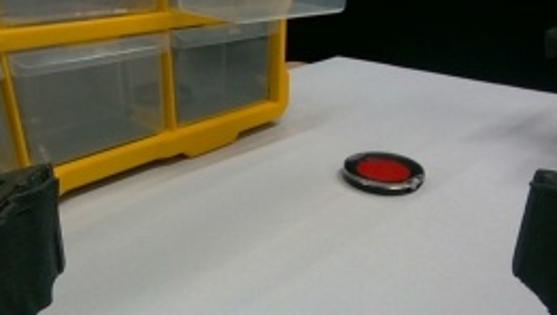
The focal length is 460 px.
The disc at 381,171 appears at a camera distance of 36.4 centimeters.
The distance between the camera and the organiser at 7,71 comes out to 26.7 centimeters.
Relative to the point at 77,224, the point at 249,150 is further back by 12.2 centimeters.
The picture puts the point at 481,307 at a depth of 23.8 centimeters.
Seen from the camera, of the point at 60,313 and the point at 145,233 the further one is the point at 145,233.
